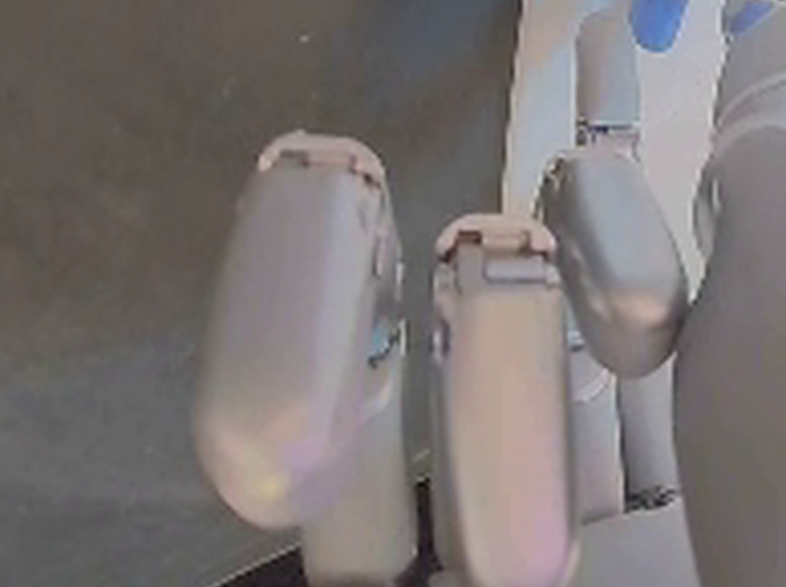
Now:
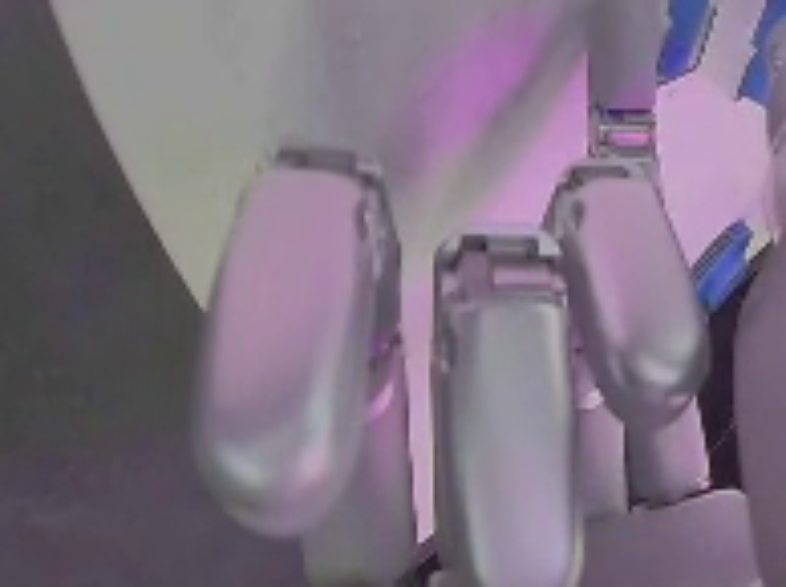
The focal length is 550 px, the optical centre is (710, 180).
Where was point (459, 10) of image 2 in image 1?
out of view
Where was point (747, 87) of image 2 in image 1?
out of view
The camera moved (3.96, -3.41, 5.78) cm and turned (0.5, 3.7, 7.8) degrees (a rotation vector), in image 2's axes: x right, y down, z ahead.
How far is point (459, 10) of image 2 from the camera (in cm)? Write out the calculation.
Match in image 1: out of view, so can't triangulate
Depth ~ 9.5 cm
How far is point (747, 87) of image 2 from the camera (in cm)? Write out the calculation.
Match in image 1: out of view, so can't triangulate
Depth ~ 16.7 cm
